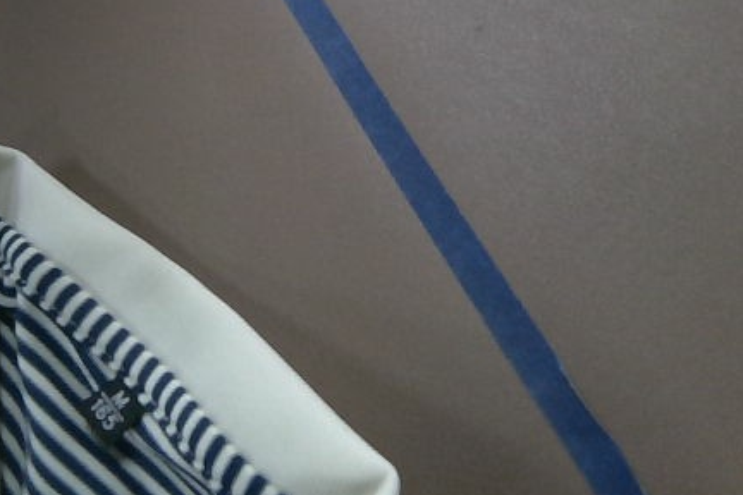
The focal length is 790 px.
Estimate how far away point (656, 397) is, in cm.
17.5
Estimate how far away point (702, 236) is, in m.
0.185
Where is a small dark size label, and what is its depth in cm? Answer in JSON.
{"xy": [112, 409], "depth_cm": 19.9}
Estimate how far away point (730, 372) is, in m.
0.173
